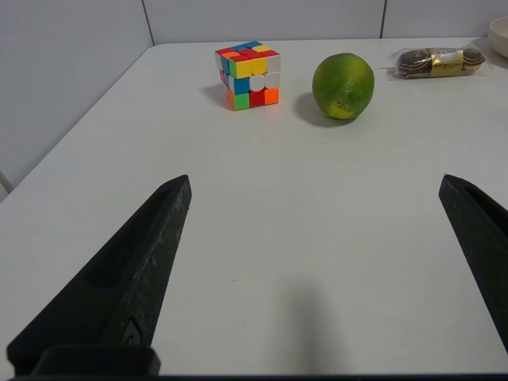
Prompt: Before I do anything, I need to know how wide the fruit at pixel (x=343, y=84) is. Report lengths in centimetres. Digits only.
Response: 6.3

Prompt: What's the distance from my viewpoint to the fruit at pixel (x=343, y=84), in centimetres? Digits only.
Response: 33.2

